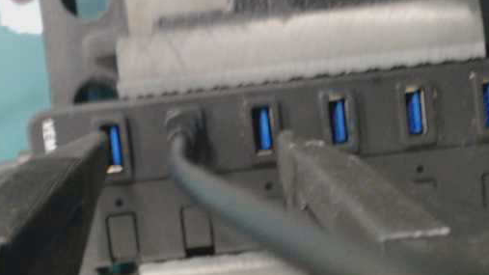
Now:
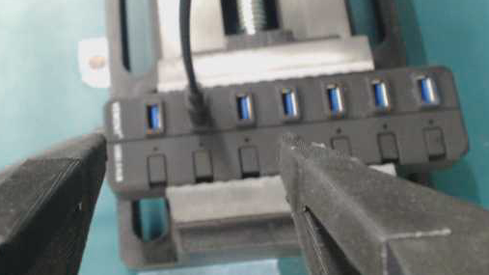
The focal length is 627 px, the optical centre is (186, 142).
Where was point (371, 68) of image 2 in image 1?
[481, 53]
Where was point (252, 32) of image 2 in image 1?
out of view
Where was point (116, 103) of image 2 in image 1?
[48, 122]
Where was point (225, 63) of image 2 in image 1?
[231, 43]
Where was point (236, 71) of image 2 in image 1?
[251, 59]
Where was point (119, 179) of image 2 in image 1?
hidden
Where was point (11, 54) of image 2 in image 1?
out of view
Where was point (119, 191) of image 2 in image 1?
hidden
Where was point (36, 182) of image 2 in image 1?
on the gripper
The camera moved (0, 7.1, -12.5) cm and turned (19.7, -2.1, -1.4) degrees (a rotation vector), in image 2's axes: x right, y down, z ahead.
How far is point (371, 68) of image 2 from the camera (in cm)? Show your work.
Match in image 1: (481, 53)
Lens distortion: small
Corrected for the turn = (481, 53) rotated by (-19.7, 2.1, 1.4) degrees = (513, 279)
Disparity in y = 279 - 68 = 211 px
Pixels from centre = 279 - 142 = 137 px
Depth = (focal length × move down - pixels from centre × move ahead) / disparity = (627 × 7.1 - 137 × (-12.5)) / 211 = (4451.7 - (-1712.5)) / 211 = 6164.2 / 211 = 29.2 cm
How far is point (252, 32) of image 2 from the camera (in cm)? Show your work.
Match in image 1: out of view, so can't triangulate
Estimated depth ≈ 31.3 cm
